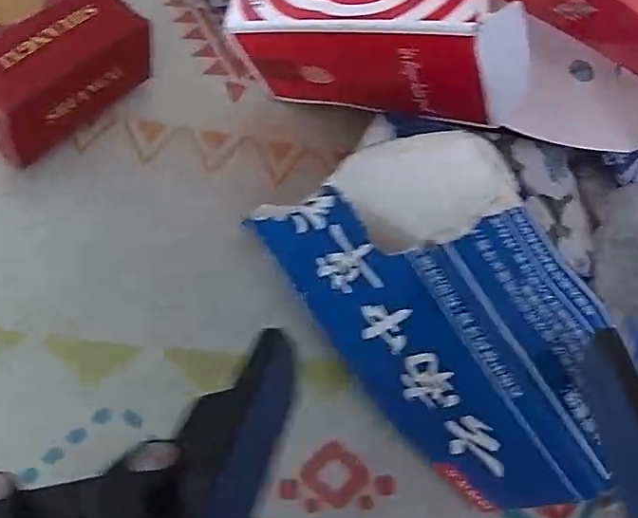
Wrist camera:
Measure the straight-line distance from the point at <429, 322> to the point at <502, 27>. Measure in mm. Just the number. 77
Measure the straight-line distance from the point at <69, 162> to the point at <318, 514>. Measure in mm. Just the number. 120
Measure the straight-line distance from the point at <403, 98> to the point at <142, 55>. Measure in mm. Just the number. 83
Is the point at <502, 27> more remote from the camera than the point at <403, 98>? no
